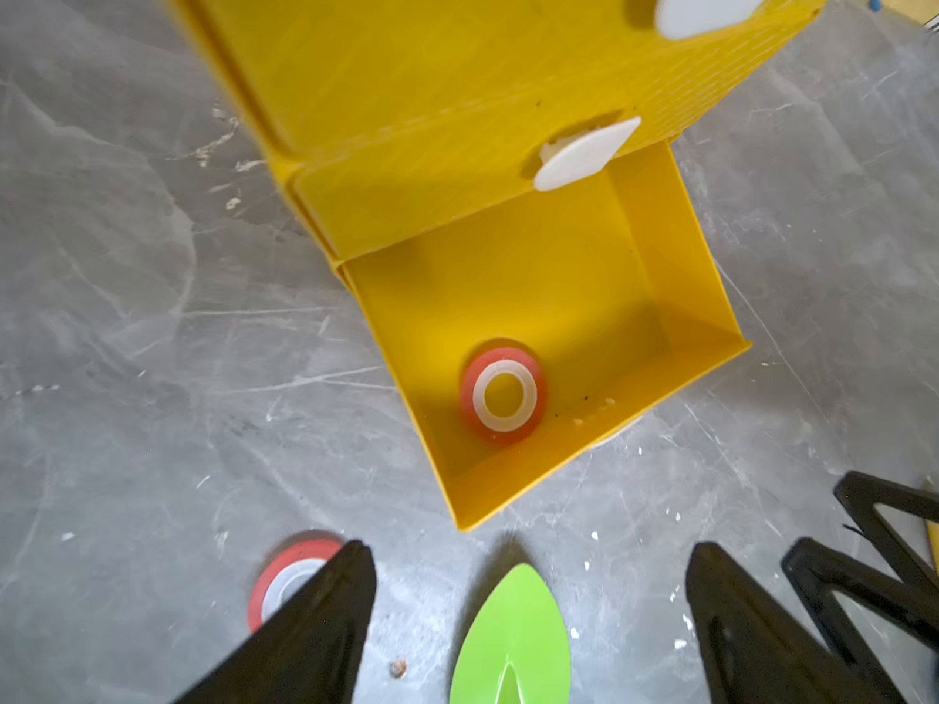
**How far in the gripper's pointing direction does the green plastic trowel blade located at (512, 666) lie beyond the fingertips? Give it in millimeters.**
About 64 millimeters.

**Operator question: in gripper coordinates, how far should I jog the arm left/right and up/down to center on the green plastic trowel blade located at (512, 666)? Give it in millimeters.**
Left: 7 millimeters and down: 178 millimeters.

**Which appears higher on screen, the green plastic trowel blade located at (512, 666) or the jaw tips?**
The jaw tips.

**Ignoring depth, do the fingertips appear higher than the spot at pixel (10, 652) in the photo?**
Yes.

